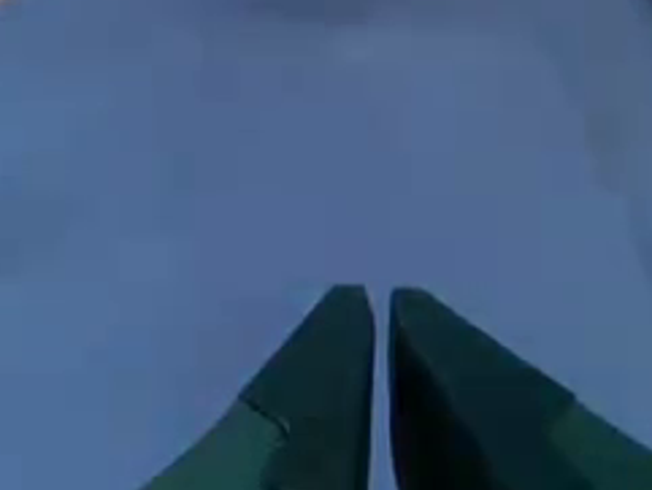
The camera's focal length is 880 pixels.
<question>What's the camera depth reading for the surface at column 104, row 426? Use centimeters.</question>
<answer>14.3</answer>
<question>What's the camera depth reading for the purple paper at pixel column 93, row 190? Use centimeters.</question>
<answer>13.6</answer>
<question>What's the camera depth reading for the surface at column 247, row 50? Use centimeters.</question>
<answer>13.8</answer>
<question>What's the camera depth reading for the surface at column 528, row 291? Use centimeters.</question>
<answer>15.7</answer>
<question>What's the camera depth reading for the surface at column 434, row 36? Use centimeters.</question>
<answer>14.5</answer>
